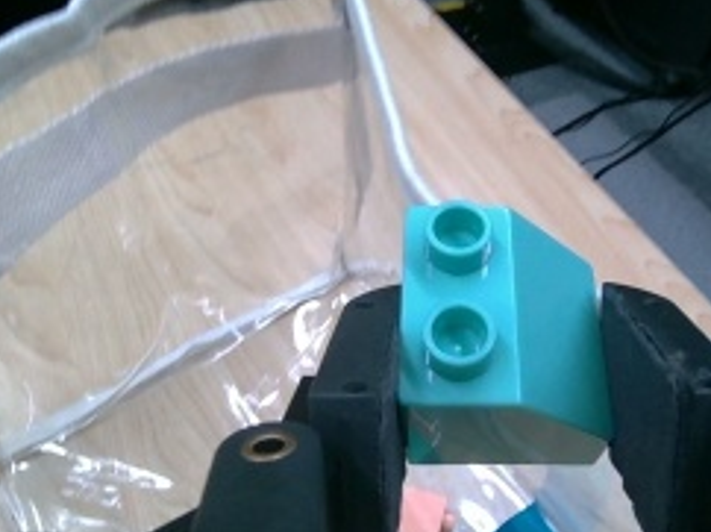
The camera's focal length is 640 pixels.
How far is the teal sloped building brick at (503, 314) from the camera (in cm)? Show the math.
Actual size ≈ 3.7 cm
Edges: (503, 207), (503, 462)
Size in the image = 462 - 207 = 255 px
Distance = focal length × actual size / size in the image = 640 × 3.7 / 255 = 9.3 cm
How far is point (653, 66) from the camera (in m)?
1.523
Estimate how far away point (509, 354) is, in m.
0.085
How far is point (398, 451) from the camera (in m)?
0.082
